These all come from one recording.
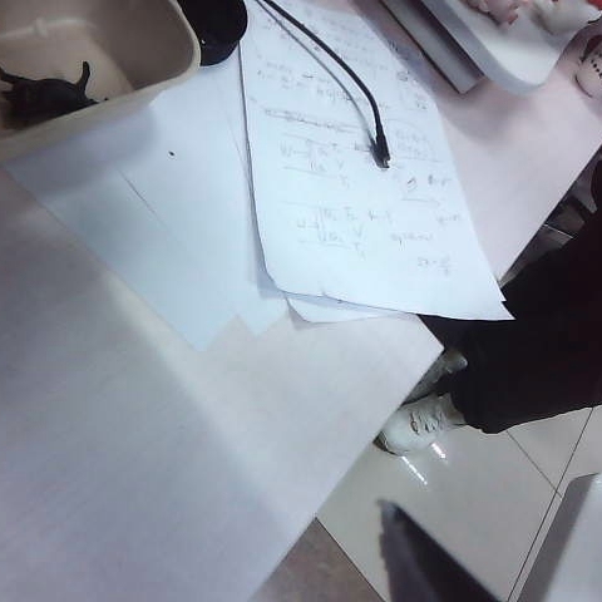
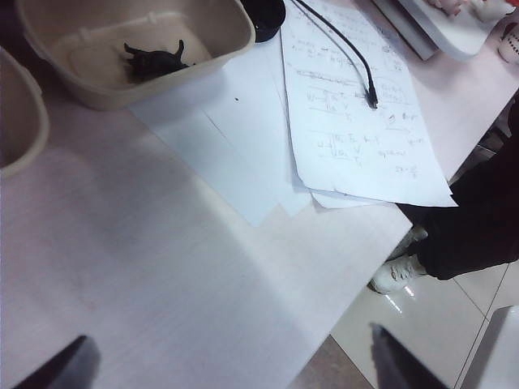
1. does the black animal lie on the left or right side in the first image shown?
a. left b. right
a.
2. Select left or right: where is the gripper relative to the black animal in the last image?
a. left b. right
b.
